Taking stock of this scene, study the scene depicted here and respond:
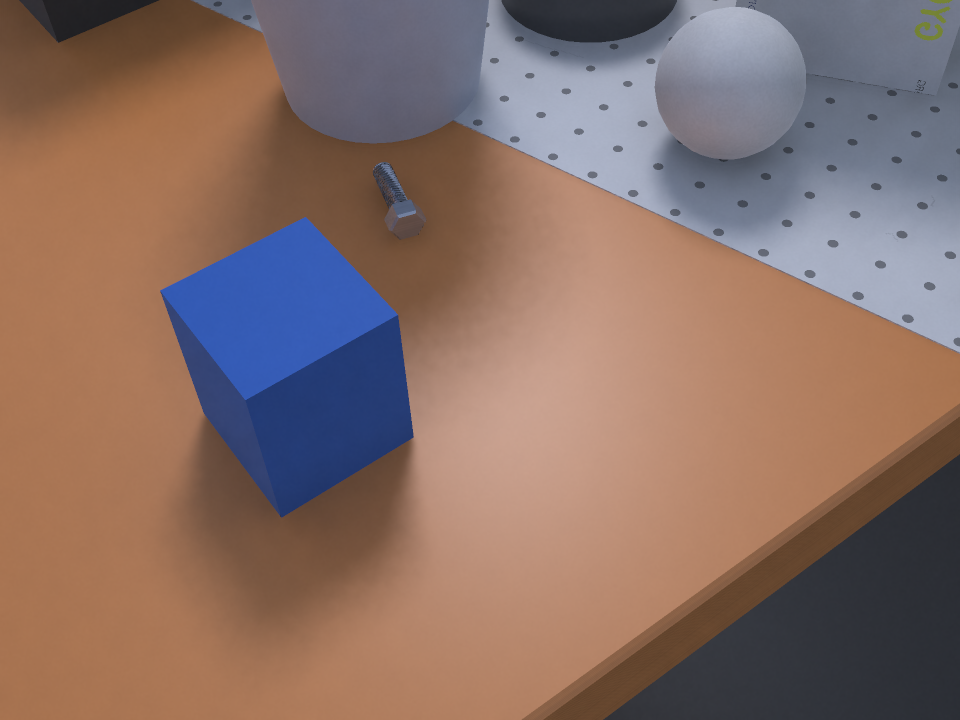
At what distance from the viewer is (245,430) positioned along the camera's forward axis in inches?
9.91

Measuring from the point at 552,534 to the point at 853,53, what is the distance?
0.185m

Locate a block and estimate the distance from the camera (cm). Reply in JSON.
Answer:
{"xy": [293, 362], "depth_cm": 24.0}

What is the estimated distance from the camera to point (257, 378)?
9.37 inches

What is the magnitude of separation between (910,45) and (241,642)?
252 millimetres

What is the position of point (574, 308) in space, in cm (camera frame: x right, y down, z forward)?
(2.5, -1.3, 30.7)

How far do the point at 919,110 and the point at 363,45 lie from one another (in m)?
0.167

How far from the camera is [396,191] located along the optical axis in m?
0.326

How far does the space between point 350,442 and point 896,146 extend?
0.186 m

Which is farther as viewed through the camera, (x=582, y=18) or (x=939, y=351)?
(x=582, y=18)

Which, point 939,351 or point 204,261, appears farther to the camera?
point 204,261

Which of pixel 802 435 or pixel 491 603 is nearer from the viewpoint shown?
pixel 491 603

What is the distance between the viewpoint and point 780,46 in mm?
312

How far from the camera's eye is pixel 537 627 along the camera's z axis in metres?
0.250

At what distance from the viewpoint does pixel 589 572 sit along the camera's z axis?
10.15 inches

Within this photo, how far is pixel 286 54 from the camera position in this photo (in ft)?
1.088

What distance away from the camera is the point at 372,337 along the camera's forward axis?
0.811 feet

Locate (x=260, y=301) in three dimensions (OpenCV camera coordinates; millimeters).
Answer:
(-47, -12, 251)
